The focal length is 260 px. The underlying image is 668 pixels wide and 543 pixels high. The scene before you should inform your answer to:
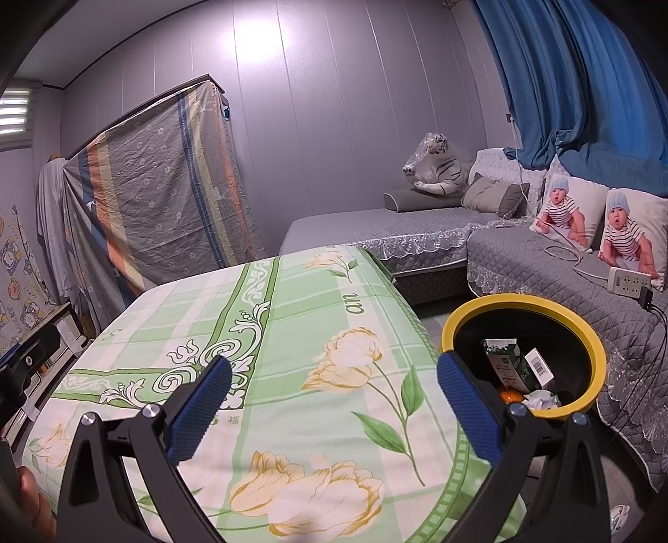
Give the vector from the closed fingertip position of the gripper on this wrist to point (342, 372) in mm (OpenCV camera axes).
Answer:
(8, 57, 131)

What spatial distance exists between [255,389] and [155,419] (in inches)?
8.74

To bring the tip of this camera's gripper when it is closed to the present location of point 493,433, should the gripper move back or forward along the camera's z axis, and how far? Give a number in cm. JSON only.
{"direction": "back", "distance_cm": 7.5}

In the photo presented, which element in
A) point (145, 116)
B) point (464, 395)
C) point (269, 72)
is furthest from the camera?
point (269, 72)

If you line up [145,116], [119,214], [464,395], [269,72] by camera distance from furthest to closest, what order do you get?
[269,72]
[119,214]
[145,116]
[464,395]

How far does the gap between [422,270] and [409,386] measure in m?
1.053

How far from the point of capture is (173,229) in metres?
1.413

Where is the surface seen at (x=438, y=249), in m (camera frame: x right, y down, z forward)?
(0.505, -0.168, 1.169)

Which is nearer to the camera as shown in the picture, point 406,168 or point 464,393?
point 464,393

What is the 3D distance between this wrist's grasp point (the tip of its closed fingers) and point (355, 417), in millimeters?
112

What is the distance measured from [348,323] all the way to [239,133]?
2.020 meters

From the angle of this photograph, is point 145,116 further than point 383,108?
No

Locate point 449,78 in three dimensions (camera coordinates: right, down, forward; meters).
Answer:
(1.084, -1.946, 1.653)

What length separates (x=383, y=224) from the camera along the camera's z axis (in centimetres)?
150.1

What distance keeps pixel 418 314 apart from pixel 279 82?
2.030m

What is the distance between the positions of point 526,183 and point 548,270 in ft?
3.184

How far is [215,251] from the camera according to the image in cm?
151.4

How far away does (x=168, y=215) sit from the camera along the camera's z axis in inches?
54.14

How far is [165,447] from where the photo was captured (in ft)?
0.165

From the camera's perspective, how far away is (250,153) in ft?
5.868

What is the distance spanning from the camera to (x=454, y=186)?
1.785 meters

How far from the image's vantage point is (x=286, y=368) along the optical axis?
28.5cm

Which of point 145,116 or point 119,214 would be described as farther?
point 119,214

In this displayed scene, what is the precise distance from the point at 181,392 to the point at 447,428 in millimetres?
198

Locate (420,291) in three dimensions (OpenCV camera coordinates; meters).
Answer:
(0.450, 0.040, 1.295)

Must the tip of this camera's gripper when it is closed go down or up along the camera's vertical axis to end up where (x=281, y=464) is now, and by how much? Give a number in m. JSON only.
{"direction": "down", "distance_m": 0.110}

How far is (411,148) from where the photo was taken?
6.278 ft
